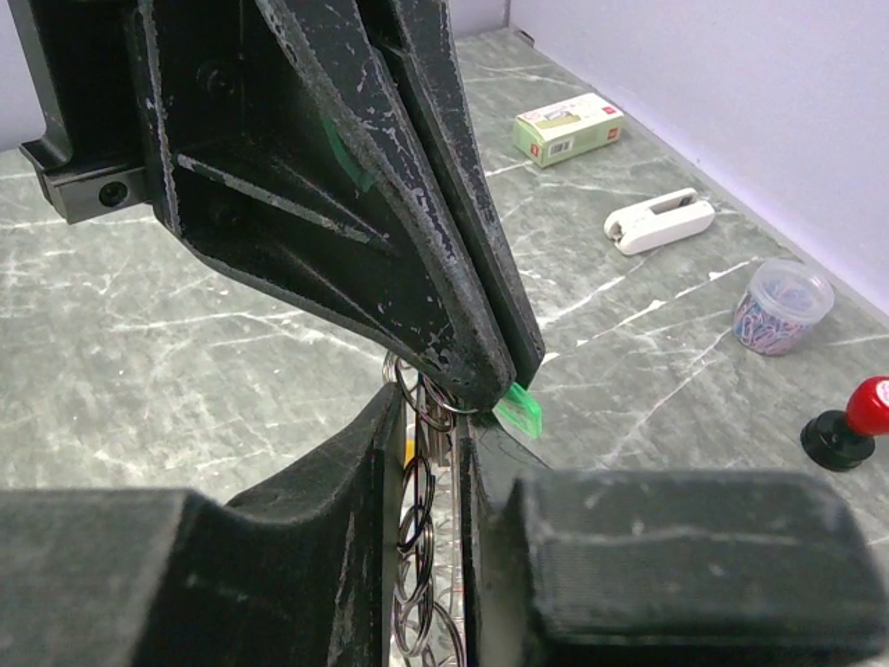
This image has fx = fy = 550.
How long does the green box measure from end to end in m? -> 0.119 m
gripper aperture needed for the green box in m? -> 0.065 m
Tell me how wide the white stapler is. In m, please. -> 0.043 m
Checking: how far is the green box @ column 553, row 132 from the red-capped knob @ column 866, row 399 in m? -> 0.373 m
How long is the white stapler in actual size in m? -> 0.101 m
